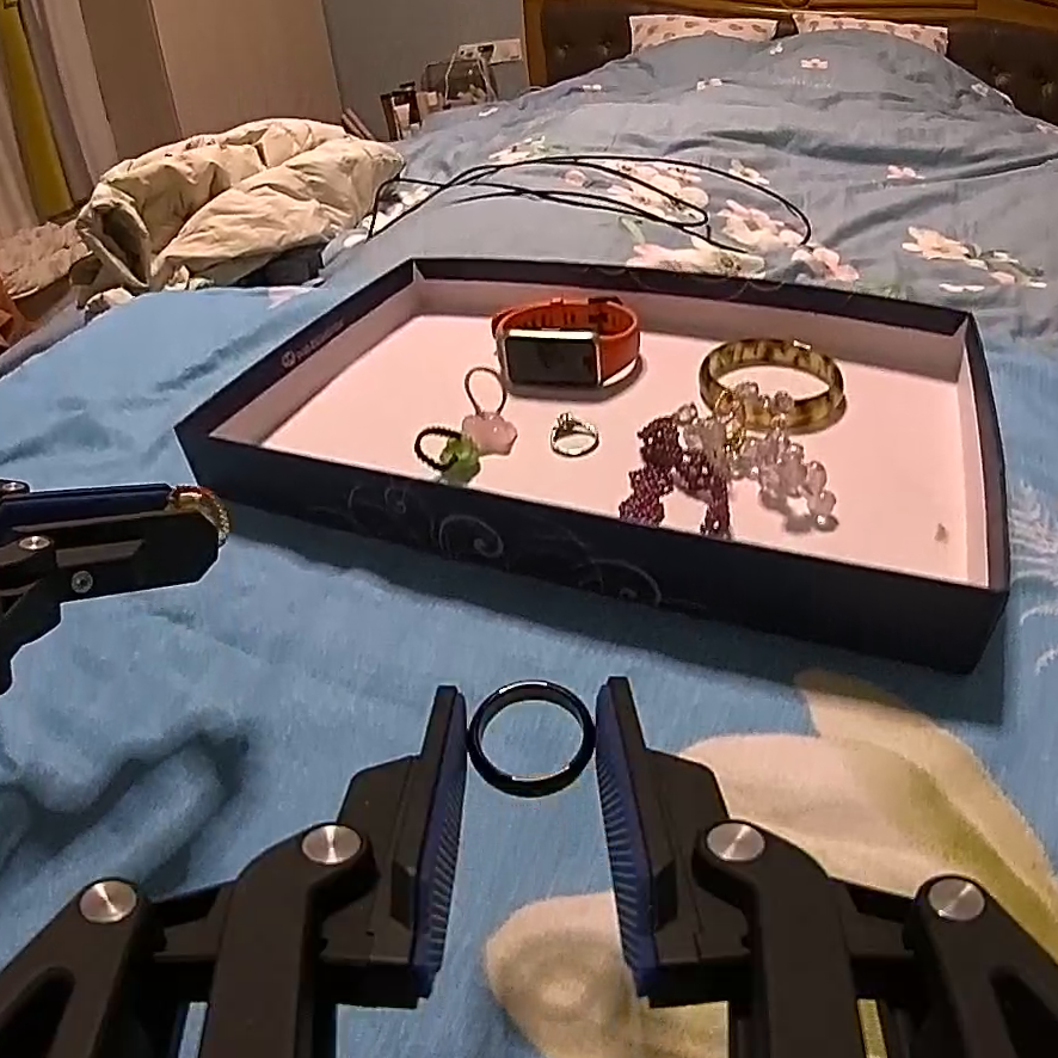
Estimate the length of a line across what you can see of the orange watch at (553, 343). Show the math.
True size ~ 6.3 cm
Edges: (496, 345), (641, 341)
Size in the image = sqrt((641 - 496)**2 + (345 - 341)**2) = 145 px
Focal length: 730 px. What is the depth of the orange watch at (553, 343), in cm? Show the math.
Depth = focal length * true size / size in the image = 730 * 6.3 / 145 = 31.7 cm
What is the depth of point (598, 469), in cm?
26.8
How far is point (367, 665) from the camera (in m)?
0.209
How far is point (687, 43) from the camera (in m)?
1.673
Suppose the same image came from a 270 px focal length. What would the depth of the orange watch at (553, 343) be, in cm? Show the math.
Depth = focal length * true size / size in the image = 270 * 6.3 / 145 = 11.7 cm
